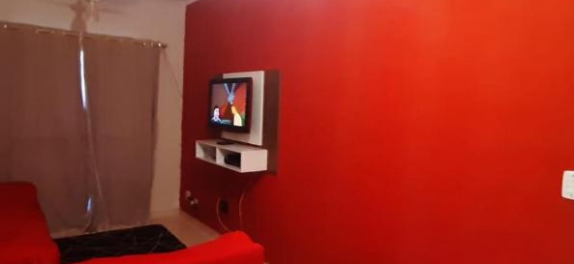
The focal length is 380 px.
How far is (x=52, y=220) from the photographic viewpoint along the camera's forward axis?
131 inches

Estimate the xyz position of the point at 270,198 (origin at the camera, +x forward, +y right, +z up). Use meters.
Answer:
(2.87, -0.14, -0.51)

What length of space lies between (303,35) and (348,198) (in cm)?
111

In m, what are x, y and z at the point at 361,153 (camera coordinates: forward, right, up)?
(2.20, 0.41, -0.12)

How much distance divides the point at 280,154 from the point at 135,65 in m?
1.92

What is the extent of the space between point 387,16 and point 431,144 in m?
0.71

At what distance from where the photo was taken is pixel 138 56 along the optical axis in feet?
12.0

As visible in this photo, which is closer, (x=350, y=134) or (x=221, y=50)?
(x=350, y=134)

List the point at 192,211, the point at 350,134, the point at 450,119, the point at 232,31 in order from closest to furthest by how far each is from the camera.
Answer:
1. the point at 450,119
2. the point at 350,134
3. the point at 232,31
4. the point at 192,211

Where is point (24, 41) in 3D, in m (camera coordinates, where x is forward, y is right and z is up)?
(3.08, -2.34, 0.81)

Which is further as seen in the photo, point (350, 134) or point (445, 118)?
point (350, 134)

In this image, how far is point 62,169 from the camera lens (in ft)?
11.0

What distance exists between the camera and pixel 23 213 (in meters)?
2.57

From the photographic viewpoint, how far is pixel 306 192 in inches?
101

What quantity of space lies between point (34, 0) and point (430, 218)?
143 inches

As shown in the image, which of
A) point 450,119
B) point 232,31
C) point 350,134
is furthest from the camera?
point 232,31

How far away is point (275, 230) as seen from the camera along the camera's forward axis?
284cm

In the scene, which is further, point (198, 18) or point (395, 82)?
point (198, 18)

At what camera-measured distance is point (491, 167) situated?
170 cm

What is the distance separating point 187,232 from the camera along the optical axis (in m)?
3.63

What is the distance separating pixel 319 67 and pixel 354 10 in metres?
0.41

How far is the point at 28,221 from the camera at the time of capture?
2.42 meters

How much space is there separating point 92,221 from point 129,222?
361 millimetres
